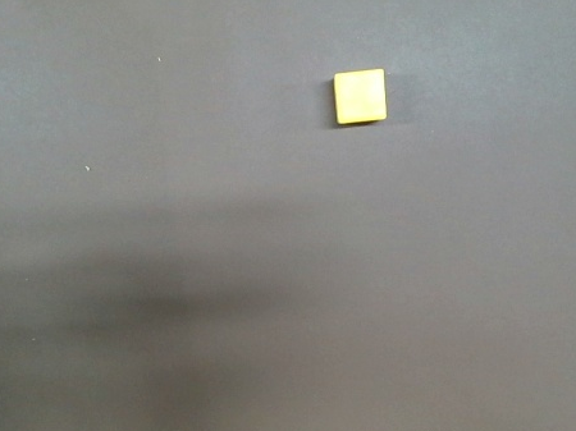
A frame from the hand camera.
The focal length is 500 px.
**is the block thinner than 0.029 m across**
No

